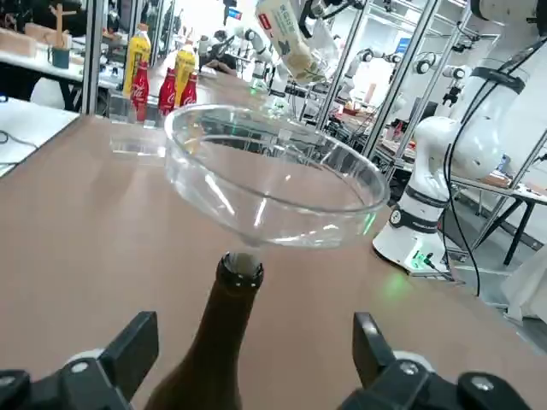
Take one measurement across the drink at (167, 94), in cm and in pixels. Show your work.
Physical size ≈ 16.4 cm
Edges: (165, 115), (170, 68)
Apparent size = √((170 − 165)² + (115 − 68)²) = 47 px
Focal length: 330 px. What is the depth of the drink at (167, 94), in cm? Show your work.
Depth = focal length × physical size / apparent size = 330 × 16.4 / 47 = 115.1 cm
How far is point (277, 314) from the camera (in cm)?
60.1
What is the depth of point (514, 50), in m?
0.683
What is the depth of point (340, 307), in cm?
67.3
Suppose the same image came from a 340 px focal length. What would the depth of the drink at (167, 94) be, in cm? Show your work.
Depth = focal length × physical size / apparent size = 340 × 16.4 / 47 = 118.6 cm
